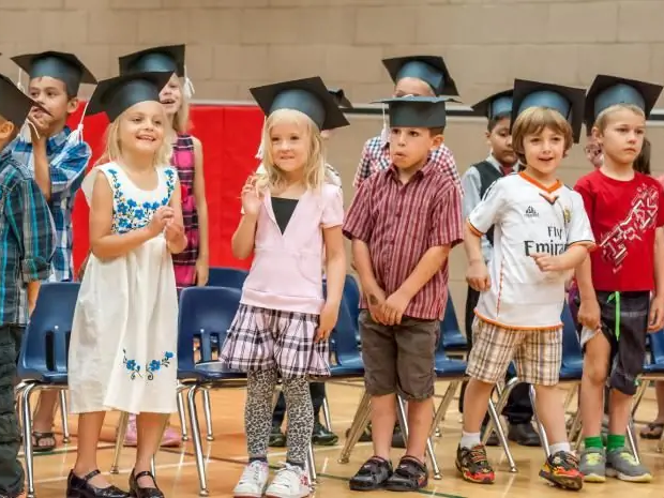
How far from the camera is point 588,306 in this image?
372 inches

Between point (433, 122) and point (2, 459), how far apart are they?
8.87 ft

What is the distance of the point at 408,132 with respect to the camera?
8970mm

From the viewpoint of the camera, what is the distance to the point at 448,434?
11505 mm

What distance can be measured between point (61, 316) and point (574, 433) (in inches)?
122

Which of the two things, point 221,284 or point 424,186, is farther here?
point 221,284

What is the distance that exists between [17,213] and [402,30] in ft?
29.7

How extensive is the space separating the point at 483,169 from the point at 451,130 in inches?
190

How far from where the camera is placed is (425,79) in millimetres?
10975

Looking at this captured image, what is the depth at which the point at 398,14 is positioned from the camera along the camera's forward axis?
52.5 feet

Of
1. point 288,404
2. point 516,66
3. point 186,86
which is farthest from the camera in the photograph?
point 516,66

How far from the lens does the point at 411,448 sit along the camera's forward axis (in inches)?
351

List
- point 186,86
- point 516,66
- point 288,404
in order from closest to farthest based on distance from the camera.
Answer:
1. point 288,404
2. point 186,86
3. point 516,66

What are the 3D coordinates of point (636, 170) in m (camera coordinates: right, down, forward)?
(1.53, -0.39, 10.75)

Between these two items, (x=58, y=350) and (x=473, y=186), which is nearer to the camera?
(x=58, y=350)

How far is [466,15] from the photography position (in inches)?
615

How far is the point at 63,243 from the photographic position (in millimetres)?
9959

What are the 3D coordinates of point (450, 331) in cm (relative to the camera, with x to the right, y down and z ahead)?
(63, 44, 1140)

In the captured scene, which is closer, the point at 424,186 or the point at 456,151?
the point at 424,186

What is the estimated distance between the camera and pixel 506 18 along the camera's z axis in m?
15.4

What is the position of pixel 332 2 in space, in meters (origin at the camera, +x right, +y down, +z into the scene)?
(0.00, -1.88, 16.39)

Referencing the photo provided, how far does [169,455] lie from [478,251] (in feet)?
5.90

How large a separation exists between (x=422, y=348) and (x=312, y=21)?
8.04 metres
